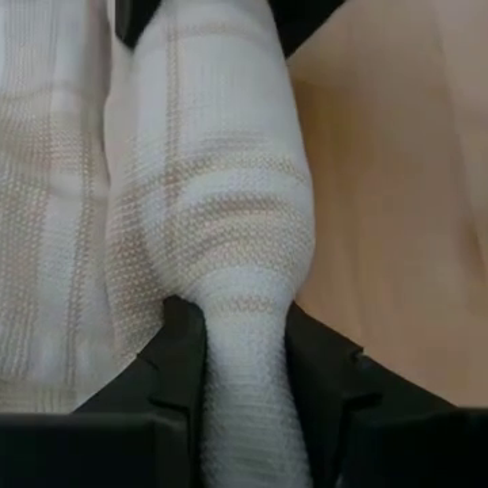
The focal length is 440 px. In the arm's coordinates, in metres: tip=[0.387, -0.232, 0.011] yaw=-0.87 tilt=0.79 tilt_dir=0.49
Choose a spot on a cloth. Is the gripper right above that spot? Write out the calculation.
Cloth: pixel (220, 204)
Going straight down, the gripper lands at: (231, 325)
Offset right in the picture ≈ -0.008 m
Offset up in the picture ≈ 0.021 m
Picture right, in the arm's axes = (cos(yaw), sin(yaw)) = (cos(-0.87), sin(-0.87)) = (0.645, -0.764)
Picture up, in the arm's axes = (-sin(yaw), cos(yaw)) = (0.764, 0.645)
Move = offset right × picture right + offset up × picture up = -0.008 × (0.645, -0.764) + 0.021 × (0.764, 0.645) = (0.011, 0.020) m
Goal = tip + move = (0.387, -0.232) + (0.011, 0.020) = (0.398, -0.212) m
Length of the move = √(0.011² + 0.020²) = 0.023 m
Lined up (within 0.02 m)? 0.023 ≥ 0.02, so no
